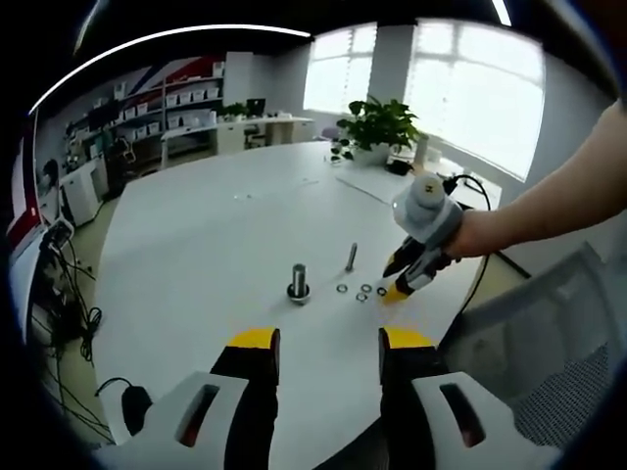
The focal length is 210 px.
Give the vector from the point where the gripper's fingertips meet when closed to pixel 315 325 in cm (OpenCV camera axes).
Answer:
(-1.4, 7.5, 15.7)

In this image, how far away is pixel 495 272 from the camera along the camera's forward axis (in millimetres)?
1648

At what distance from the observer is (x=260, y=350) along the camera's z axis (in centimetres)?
8.1

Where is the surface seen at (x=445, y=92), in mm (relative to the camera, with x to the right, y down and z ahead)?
(1518, -1888, 1863)

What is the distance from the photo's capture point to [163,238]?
0.382 m

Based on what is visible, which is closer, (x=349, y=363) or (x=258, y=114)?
(x=349, y=363)

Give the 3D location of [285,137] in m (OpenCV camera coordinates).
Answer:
(-0.720, -1.731, 3.209)

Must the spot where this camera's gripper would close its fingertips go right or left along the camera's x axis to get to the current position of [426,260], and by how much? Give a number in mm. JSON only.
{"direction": "right", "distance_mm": 130}

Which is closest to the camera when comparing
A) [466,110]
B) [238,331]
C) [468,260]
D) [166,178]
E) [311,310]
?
[238,331]

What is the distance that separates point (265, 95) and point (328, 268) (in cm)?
596.3

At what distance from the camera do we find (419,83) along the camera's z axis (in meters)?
2.044

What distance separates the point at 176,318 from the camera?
0.799 feet

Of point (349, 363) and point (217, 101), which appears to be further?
point (217, 101)

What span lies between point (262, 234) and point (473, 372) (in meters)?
0.469

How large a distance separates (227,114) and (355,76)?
2.271m

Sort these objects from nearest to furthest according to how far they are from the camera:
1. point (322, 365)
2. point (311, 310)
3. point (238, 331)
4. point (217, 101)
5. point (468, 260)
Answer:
point (322, 365) → point (238, 331) → point (311, 310) → point (468, 260) → point (217, 101)

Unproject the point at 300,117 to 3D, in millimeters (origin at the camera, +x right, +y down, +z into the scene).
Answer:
(-616, -2739, 4078)

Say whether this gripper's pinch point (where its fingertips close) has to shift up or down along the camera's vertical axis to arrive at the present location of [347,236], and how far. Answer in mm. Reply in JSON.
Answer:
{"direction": "up", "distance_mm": 56}

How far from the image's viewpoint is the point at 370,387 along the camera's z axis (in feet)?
0.692

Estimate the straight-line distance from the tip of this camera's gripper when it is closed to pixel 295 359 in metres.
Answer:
0.159

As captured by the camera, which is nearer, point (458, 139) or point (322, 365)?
point (322, 365)

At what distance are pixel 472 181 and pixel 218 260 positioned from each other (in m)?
1.601

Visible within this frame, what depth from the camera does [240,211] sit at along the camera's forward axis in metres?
0.503

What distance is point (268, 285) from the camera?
1.083ft

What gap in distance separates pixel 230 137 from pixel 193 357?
3.034 meters

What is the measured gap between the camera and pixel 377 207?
0.605m

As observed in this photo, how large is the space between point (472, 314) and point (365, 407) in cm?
24.9
